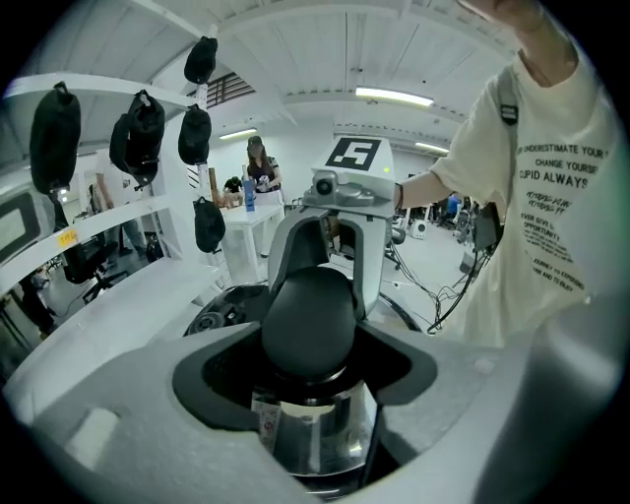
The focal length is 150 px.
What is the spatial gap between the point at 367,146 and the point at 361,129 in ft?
17.562

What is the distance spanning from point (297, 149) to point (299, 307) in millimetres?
4636

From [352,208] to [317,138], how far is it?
15.012 ft

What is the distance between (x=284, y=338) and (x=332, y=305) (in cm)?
3.2

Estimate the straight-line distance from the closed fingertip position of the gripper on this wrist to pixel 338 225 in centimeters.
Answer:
10.0

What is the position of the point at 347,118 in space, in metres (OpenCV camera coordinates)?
(1.027, -3.652, 3.267)

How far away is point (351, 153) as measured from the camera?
14.2 cm

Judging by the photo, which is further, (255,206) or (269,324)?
(255,206)

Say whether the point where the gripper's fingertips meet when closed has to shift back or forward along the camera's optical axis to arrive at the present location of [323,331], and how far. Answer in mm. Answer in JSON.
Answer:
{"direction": "back", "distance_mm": 41}

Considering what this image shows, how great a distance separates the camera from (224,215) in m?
1.287

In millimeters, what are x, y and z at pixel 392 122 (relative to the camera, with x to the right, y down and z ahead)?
(2325, -3654, 3157)

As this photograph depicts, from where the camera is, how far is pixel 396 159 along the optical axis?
3.944 metres

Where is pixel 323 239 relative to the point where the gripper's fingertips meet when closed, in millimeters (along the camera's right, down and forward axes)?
(6, -65, 62)

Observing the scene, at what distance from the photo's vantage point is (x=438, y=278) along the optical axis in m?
1.626

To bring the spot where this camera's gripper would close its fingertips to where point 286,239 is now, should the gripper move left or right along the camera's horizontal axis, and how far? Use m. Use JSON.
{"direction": "left", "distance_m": 0.031}

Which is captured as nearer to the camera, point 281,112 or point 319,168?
point 319,168

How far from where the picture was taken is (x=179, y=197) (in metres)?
0.785

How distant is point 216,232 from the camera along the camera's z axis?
0.620m

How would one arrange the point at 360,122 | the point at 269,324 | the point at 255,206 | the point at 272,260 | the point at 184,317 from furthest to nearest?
the point at 360,122 → the point at 255,206 → the point at 184,317 → the point at 272,260 → the point at 269,324

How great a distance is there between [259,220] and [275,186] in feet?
2.404

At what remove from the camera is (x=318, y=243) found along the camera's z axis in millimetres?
175

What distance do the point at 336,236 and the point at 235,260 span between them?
85.56 inches

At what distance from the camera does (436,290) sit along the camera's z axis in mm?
1409

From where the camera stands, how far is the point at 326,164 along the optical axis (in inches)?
5.80

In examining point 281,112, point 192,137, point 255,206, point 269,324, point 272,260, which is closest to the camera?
point 269,324

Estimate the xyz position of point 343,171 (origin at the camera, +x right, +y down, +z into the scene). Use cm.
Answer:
(3.2, -7.9, 13.8)

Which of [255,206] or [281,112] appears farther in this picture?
[281,112]
